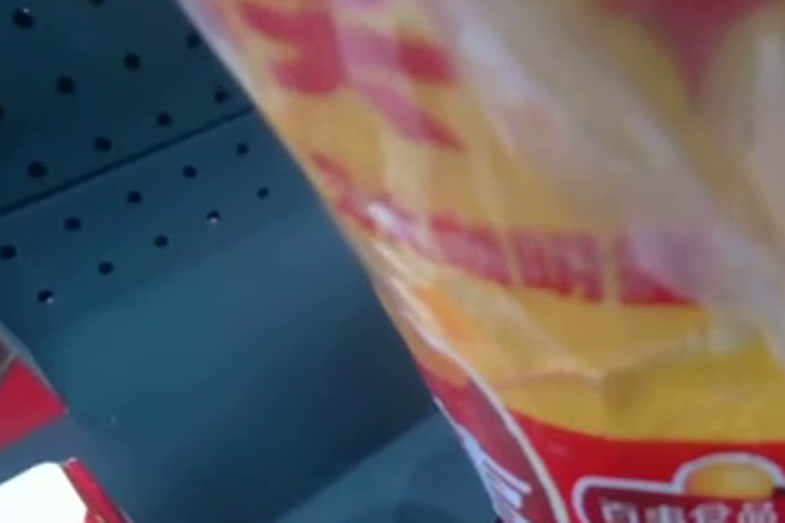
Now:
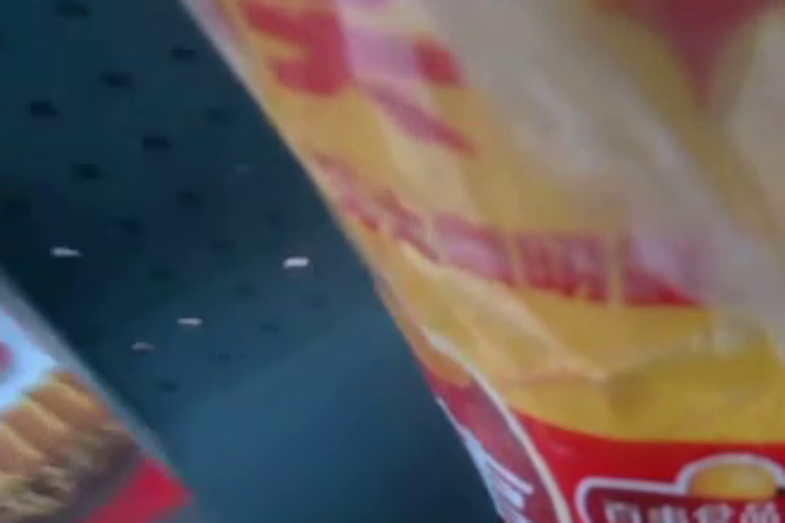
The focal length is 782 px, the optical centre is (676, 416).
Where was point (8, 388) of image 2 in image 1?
out of view
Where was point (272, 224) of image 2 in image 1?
[161, 125]
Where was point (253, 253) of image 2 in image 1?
[139, 154]
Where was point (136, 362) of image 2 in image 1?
[2, 269]
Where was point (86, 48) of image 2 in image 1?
out of view
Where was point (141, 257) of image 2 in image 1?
[8, 148]
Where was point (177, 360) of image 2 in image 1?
[52, 267]
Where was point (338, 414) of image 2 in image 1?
[233, 330]
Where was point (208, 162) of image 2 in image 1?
[84, 49]
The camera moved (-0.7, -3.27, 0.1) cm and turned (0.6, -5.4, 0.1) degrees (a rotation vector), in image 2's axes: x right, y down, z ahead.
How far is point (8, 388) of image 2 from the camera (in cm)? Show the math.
Same point in image 1: out of view, so can't triangulate
Estimated depth ≈ 24.9 cm
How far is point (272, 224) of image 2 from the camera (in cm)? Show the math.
Same point in image 1: (161, 125)
Lens distortion: small
Corrected for the turn = (161, 125) rotated by (-0.6, 5.4, -0.1) degrees = (262, 151)
Parallax in y = 151 - 224 = -73 px
Pixels from centre = 151 - 416 = -265 px
Depth = (focal length * move down - pixels from centre * move ahead) / parallax = (782 * (-3.27) - (-265) * 0.1) / (-73) = (-2557.14 - (-26.5)) / (-73) = -2530.64 / (-73) = 34.7 cm
